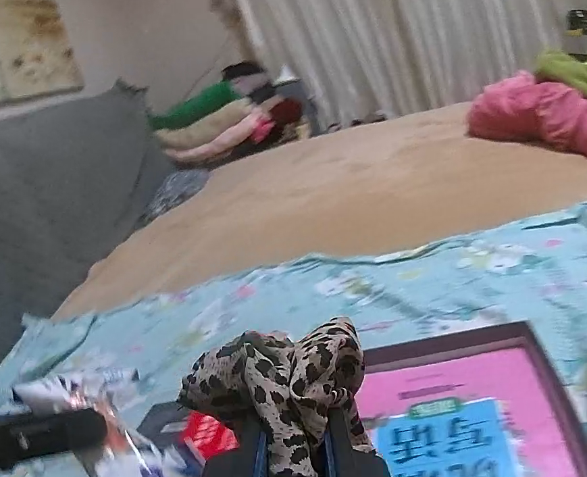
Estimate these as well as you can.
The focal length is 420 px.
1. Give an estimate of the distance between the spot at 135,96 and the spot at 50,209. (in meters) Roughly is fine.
About 1.0m
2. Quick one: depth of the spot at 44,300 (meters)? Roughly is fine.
About 0.9m
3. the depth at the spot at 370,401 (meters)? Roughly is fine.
About 0.4m
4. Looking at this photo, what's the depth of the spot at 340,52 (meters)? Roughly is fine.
About 2.6m
